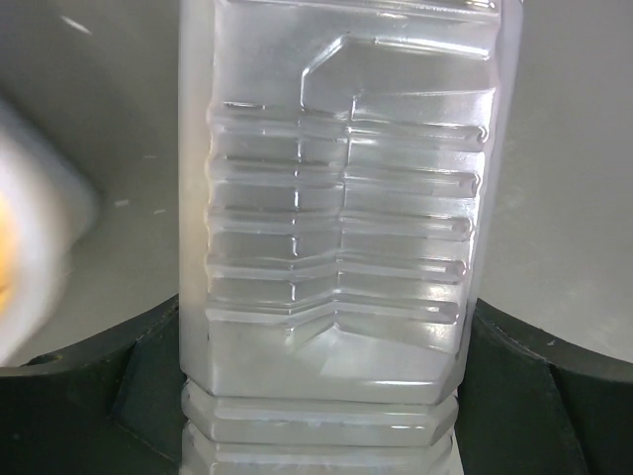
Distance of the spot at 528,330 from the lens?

Approx. 3.6 inches.

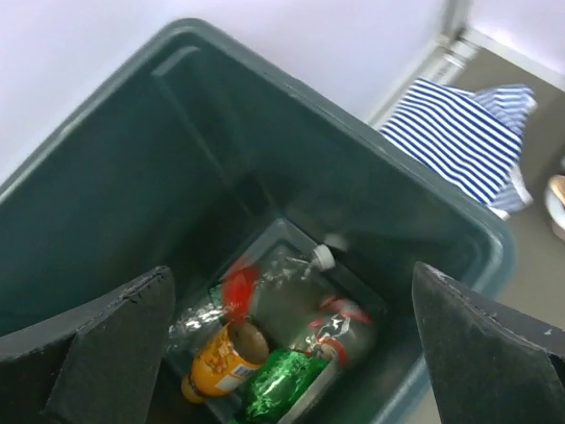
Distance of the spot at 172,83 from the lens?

Approx. 12.0 inches.

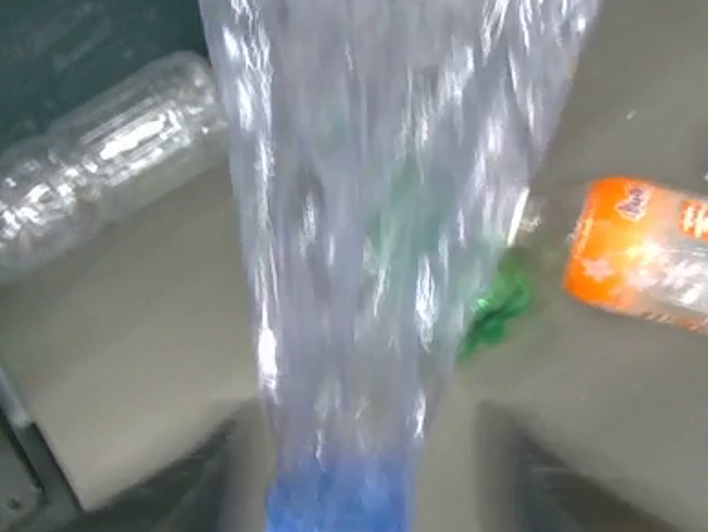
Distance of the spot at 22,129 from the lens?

Approx. 16.1 inches.

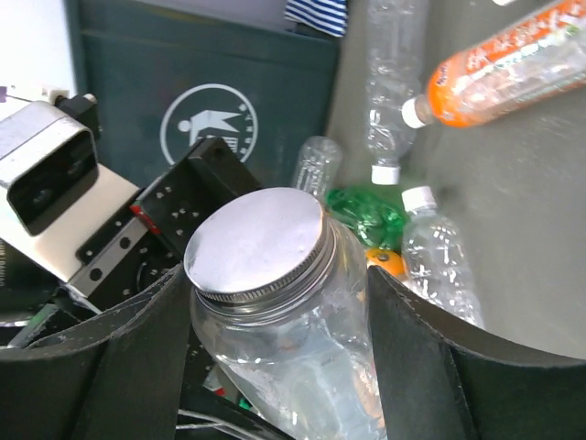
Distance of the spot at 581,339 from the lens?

Approx. 11.4 inches.

